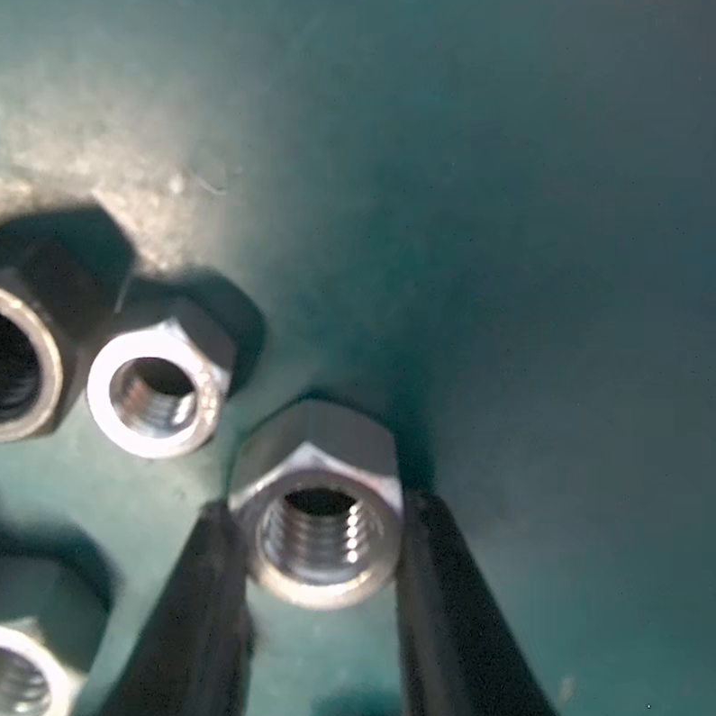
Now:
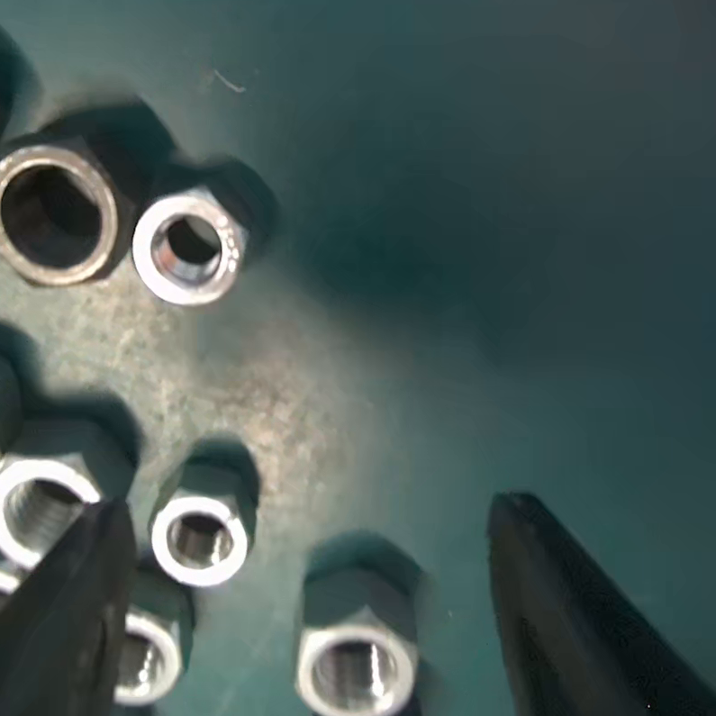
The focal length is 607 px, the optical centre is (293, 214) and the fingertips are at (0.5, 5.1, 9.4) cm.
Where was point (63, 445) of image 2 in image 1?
[18, 603]
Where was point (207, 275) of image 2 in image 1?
[181, 423]
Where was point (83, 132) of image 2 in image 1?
[14, 261]
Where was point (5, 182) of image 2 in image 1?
out of view
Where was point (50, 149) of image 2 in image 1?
out of view
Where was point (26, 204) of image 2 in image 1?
out of view
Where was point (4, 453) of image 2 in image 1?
out of view
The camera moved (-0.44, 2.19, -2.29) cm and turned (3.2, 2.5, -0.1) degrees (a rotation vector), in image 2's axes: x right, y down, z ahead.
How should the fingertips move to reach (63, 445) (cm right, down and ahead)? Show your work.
Match in image 1: (18, 603)
Lens distortion: small
Corrected for the turn = (18, 603) rotated by (-3.2, -2.5, 0.1) degrees = (-27, 661)
Shift in y = 661 - 445 = 216 px
Pixels from centre = 661 - 214 = 447 px
Depth = (focal length × move down - pixels from centre × move ahead) / shift = (607 × 2.19 - 447 × (-2.29)) / 216 = (1329.33 - (-1023.63)) / 216 = 2352.96 / 216 = 10.9 cm
Right of the camera ≈ -4.1 cm
Down from the camera ≈ 3.9 cm
From the fingertips = (right, down, depth) - fingertips = (-4.1, 3.9, 10.9) - (0.5, 5.1, 9.4) = (-4.6, -1.2, 1.5) cm
Between the fingers? no
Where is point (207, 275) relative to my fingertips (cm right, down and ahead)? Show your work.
Match in image 1: (181, 423)
Lens distortion: small
Corrected for the turn = (181, 423) rotated by (-3.2, -2.5, 0.1) degrees = (150, 464)
Shift in y = 464 - 275 = 189 px
Pixels from centre = 464 - 214 = 250 px
Depth = (focal length × move down - pixels from centre × move ahead) / shift = (607 × 2.19 - 250 × (-2.29)) / 189 = (1329.33 - (-572.5)) / 189 = 1901.83 / 189 = 10.1 cm
Right of the camera = (x - centre x) × depth / focal length = (207 - 293) × 10.1 / 607 = -1.4 cm
Down from the camera = (y - centre y) × depth / focal length = (275 - 214) × 10.1 / 607 = 1.0 cm
From the fingertips = (right, down, depth) - fingertips = (-1.4, 1.0, 10.1) - (0.5, 5.1, 9.4) = (-1.9, -4.1, 0.7) cm
Between the fingers? no
